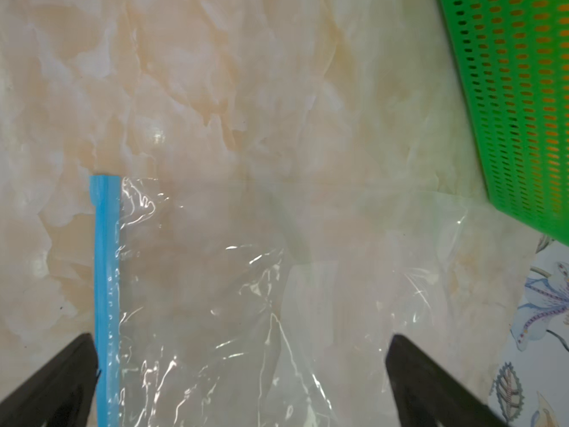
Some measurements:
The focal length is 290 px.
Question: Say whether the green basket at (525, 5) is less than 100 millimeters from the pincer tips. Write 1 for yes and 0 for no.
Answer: 0

